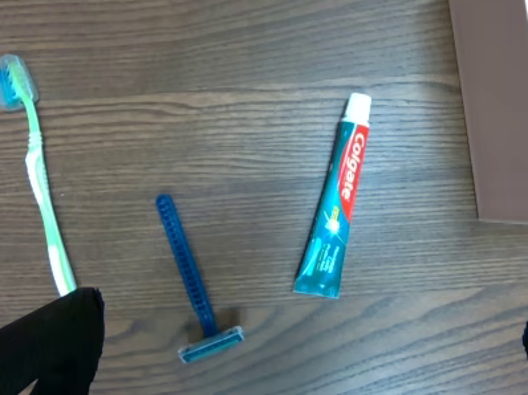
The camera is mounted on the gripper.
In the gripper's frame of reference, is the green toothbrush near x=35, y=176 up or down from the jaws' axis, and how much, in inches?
It's 2.9 inches down.
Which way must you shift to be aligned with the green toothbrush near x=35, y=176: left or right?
Left, I think.
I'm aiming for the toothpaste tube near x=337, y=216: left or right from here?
Right for the toothpaste tube near x=337, y=216.
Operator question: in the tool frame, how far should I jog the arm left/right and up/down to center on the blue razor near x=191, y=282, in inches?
To line the gripper up with the blue razor near x=191, y=282 in its own frame, it should move 3.4 inches to the left and 5.4 inches down.
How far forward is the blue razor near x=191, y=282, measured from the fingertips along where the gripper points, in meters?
Approx. 0.158 meters.
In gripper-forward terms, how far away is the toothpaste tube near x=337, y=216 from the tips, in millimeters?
181 millimeters along the approach axis.
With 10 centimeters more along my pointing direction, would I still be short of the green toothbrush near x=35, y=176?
yep
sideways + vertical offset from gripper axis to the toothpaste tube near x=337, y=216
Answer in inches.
Move 0.6 inches to the right and 3.8 inches down.
